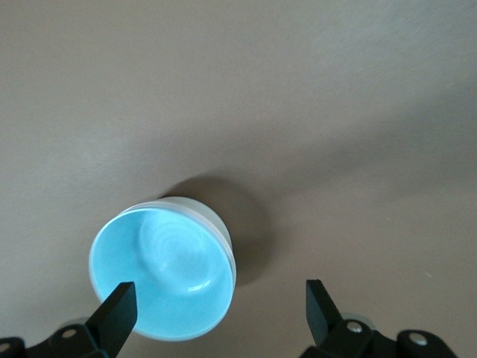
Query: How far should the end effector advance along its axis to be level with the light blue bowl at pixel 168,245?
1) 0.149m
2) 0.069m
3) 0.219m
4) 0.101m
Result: 4
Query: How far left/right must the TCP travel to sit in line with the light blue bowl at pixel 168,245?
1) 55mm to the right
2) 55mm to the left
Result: 2
